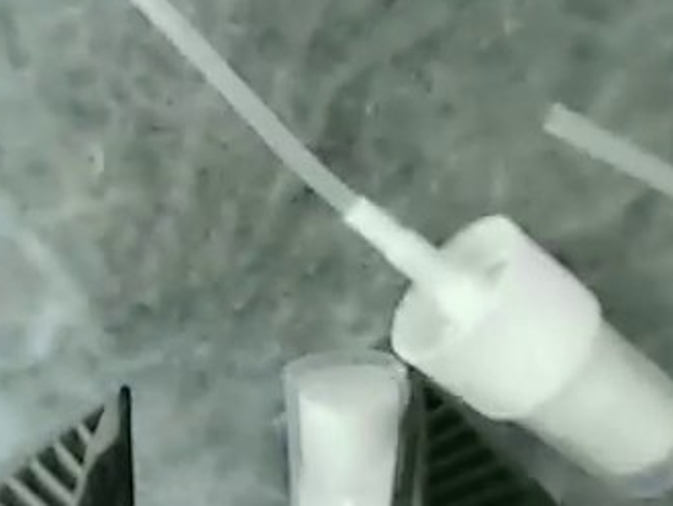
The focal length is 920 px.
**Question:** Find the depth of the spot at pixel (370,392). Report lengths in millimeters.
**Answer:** 123 mm

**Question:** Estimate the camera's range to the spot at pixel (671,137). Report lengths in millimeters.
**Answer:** 135 mm

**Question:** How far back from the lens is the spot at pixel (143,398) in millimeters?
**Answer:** 134 mm

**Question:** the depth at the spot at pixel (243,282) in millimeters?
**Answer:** 132 mm

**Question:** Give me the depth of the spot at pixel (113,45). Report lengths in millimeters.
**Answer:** 125 mm

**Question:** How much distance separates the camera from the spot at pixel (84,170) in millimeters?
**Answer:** 127 mm

